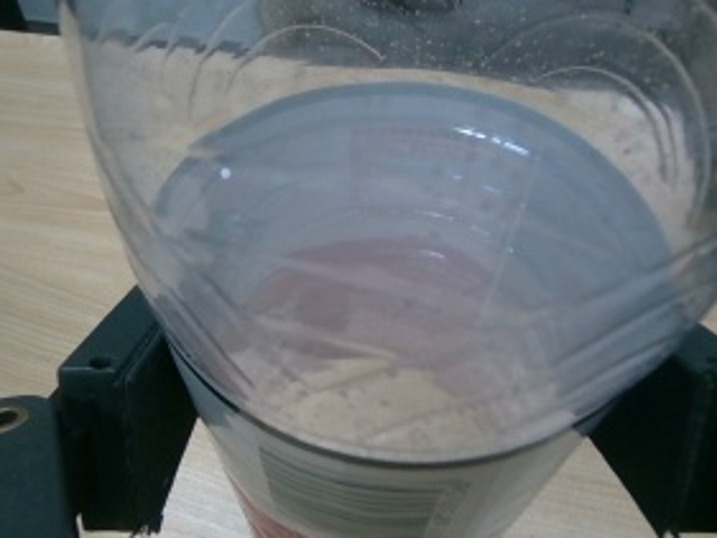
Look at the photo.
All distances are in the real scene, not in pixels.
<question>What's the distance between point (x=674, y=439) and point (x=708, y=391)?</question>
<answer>0.009m</answer>
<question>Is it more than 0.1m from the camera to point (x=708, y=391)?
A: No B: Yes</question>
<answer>A</answer>
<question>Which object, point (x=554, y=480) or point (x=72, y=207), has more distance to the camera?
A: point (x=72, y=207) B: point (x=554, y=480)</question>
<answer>A</answer>
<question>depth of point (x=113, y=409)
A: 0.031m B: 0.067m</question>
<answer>B</answer>
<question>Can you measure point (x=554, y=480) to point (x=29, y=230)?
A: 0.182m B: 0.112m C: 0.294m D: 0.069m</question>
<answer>C</answer>
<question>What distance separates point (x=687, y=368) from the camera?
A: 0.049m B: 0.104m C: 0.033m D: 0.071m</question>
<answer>D</answer>
